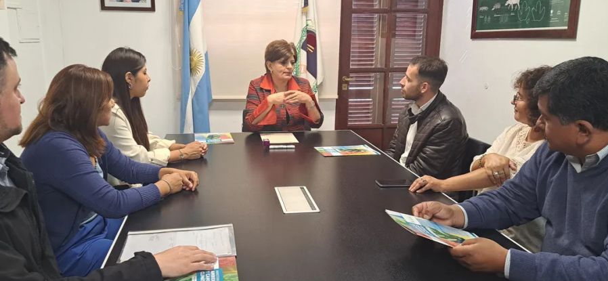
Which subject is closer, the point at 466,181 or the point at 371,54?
the point at 466,181

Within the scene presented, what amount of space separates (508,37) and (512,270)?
2.75 metres

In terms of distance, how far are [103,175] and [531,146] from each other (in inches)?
72.2

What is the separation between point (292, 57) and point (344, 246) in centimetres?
206

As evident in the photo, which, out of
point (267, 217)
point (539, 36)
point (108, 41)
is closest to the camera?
point (267, 217)

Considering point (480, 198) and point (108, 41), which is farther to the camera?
point (108, 41)

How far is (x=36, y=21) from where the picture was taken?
11.2ft

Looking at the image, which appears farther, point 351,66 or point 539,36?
point 351,66

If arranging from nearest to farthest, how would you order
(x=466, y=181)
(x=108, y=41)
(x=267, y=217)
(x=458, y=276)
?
1. (x=458, y=276)
2. (x=267, y=217)
3. (x=466, y=181)
4. (x=108, y=41)

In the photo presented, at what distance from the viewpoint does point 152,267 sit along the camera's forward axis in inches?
41.0

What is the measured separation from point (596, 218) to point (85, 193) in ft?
4.82

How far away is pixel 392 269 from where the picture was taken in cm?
111

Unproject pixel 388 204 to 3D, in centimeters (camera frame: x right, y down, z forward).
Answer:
(29, 22, 160)

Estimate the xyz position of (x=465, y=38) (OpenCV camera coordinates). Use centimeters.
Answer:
(140, -89, 398)

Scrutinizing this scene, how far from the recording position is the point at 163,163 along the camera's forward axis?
2.19 m

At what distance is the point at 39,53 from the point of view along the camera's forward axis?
11.2 feet

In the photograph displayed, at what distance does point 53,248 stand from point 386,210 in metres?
1.07

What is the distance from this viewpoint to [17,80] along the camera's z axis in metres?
1.13

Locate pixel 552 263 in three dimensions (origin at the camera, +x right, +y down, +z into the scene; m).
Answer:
(0.58, 0.28, 1.07)

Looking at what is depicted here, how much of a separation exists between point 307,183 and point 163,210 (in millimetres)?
580

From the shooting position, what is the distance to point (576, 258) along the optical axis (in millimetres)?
1088

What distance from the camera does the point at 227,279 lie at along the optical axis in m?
1.06

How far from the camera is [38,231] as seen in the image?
1.19 m
